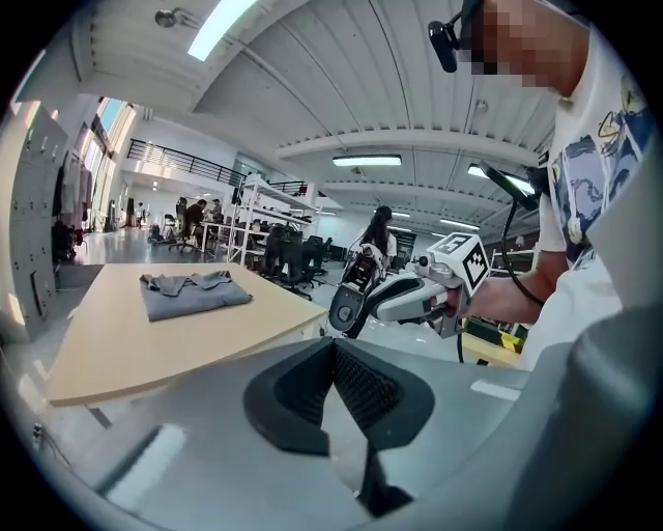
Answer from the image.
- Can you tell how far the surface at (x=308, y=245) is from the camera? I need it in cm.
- 317.1 centimeters.
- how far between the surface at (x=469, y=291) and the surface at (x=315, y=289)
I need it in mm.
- 3332 millimeters.
